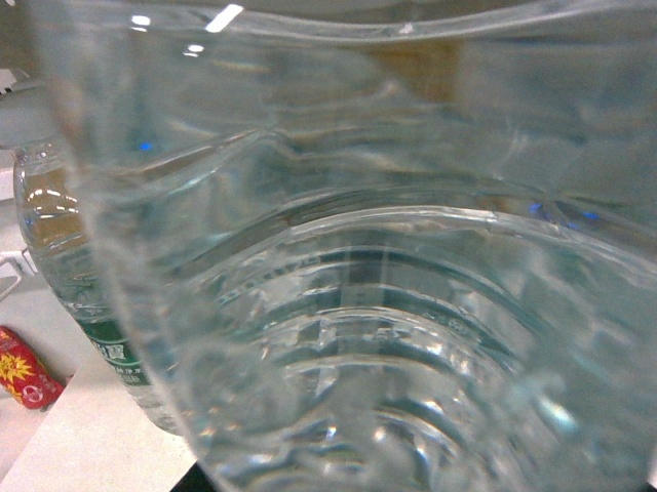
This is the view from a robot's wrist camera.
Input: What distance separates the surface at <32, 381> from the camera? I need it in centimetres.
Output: 62.6
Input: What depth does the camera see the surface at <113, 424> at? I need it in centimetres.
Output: 30.4
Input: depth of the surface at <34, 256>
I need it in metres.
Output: 0.202
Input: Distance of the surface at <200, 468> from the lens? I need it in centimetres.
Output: 8.5
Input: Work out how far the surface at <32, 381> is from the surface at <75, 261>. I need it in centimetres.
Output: 58.0
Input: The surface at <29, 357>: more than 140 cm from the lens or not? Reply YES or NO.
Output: NO
